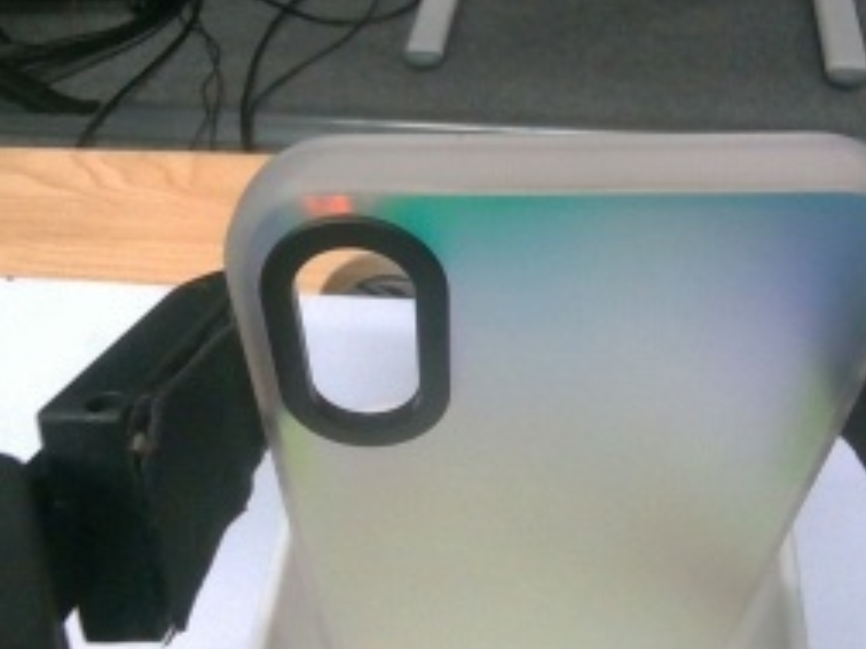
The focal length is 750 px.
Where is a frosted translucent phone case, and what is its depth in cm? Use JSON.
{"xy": [537, 530], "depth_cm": 9.1}
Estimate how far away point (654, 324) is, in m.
0.07
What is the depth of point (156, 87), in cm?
141.1
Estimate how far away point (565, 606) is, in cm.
10.1
